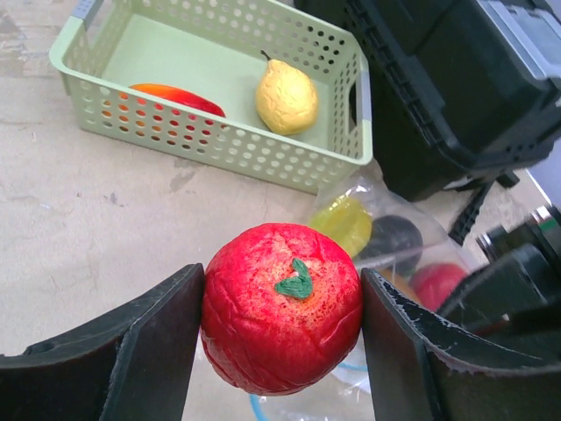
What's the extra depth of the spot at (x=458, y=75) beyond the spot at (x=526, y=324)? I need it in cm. 21.6cm.
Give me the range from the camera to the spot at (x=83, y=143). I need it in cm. 37.3cm.
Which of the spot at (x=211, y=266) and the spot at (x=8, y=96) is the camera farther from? The spot at (x=8, y=96).
